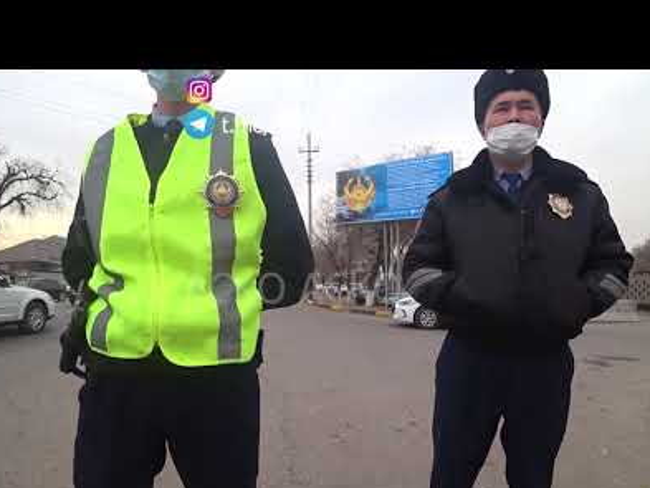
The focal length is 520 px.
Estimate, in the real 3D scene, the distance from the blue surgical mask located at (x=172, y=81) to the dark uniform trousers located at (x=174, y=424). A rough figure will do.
about 0.83m
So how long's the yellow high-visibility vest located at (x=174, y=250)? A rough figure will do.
about 0.55m
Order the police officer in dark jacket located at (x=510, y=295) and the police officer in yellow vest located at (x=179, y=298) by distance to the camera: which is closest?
the police officer in yellow vest
